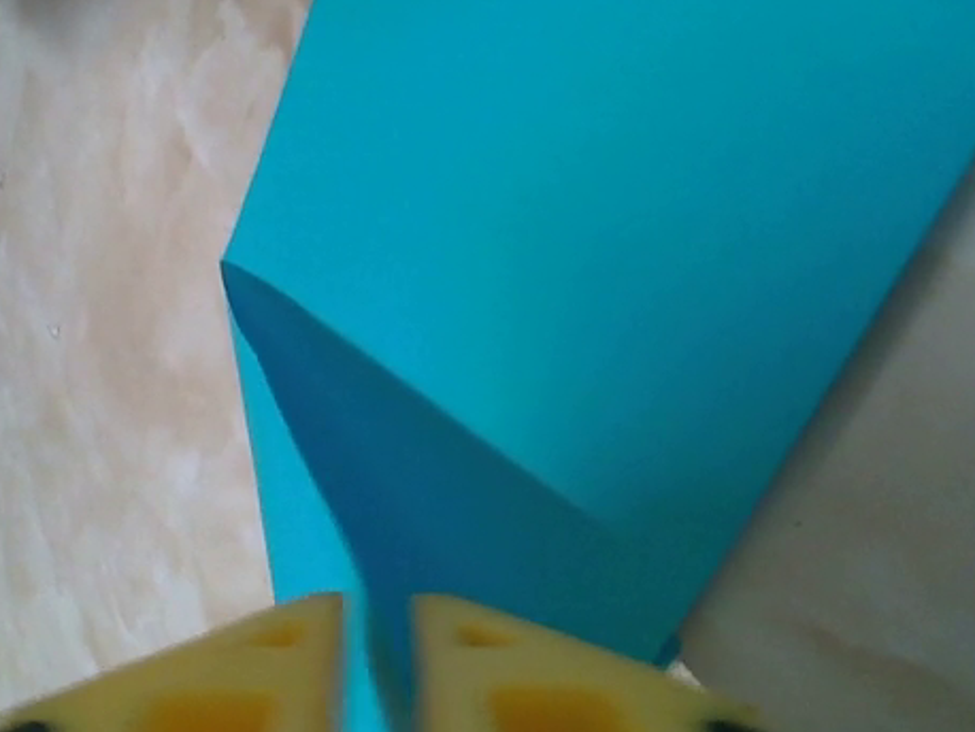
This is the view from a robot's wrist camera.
the teal-blue paper at 654,75 sideways correction:
right: 0.032 m
the teal-blue paper at 654,75 vertical alignment error from the tool axis, hand camera:
up: 0.056 m
TCP to the teal-blue paper at 654,75 along tool axis:
0.031 m
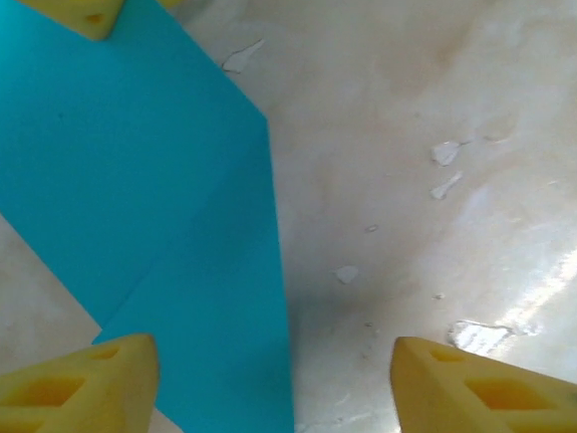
the small white fleck at 345,273 sideways correction:
right: 0.023 m
the teal-blue paper at 67,155 vertical alignment error from the tool axis, hand camera:
up: 0.034 m
TCP to the small white scrap at 236,62 along tool axis:
0.071 m
